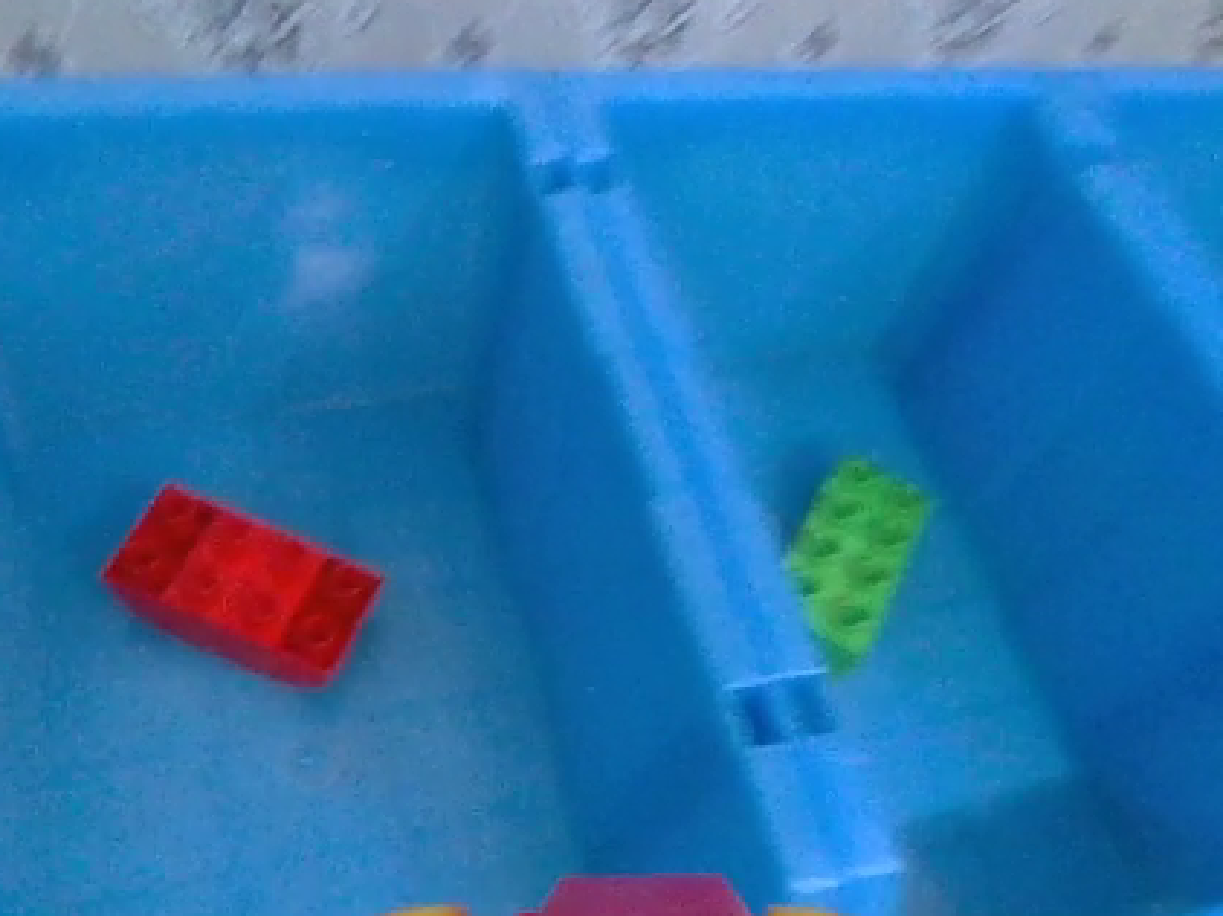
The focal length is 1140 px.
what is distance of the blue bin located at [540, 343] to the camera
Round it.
I'd say 27 cm.
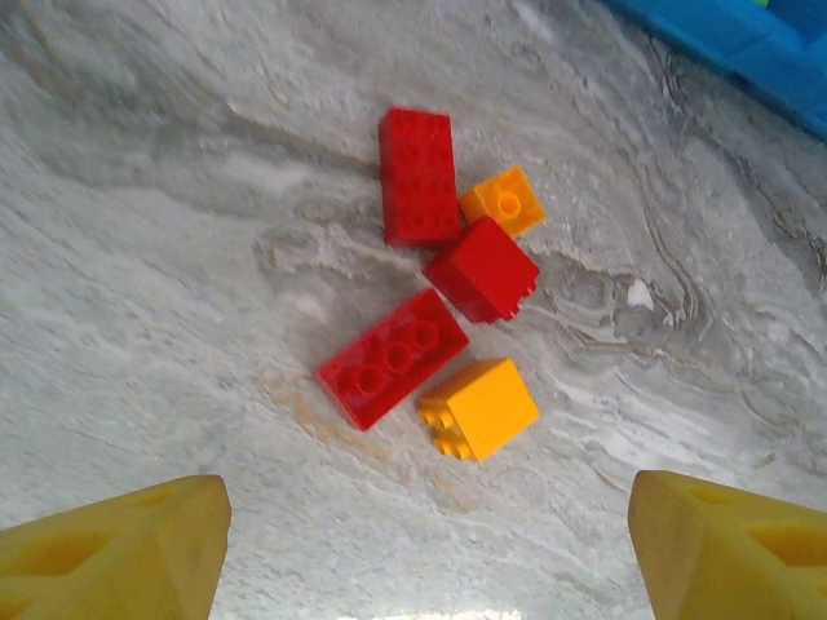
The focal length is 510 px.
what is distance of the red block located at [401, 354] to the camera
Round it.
I'd say 22 cm.
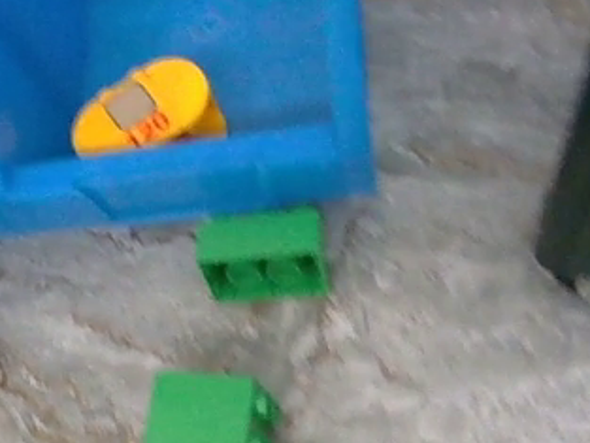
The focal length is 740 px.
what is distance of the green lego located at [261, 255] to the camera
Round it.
I'd say 28 cm.
